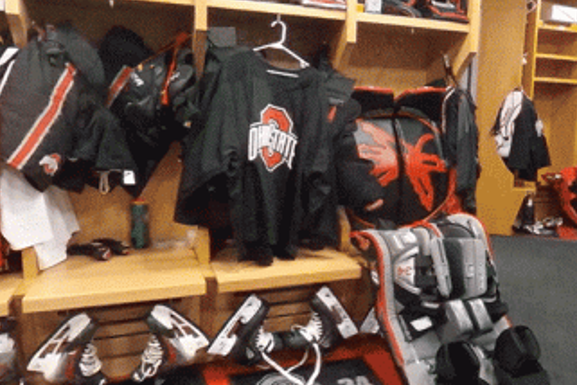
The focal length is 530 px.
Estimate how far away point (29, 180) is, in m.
1.73
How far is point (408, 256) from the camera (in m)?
1.90
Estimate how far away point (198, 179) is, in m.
1.79
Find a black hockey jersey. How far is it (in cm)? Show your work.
Location: (256, 153)
Edges: (250, 258), (259, 56)
Apparent size = sqrt((259 - 250)^2 + (258 - 56)^2) = 202 px
Real size ≈ 71.1 cm
Distance from the camera = focal length * real size / apparent size = 530 * 71.1 / 202 = 186.5 cm
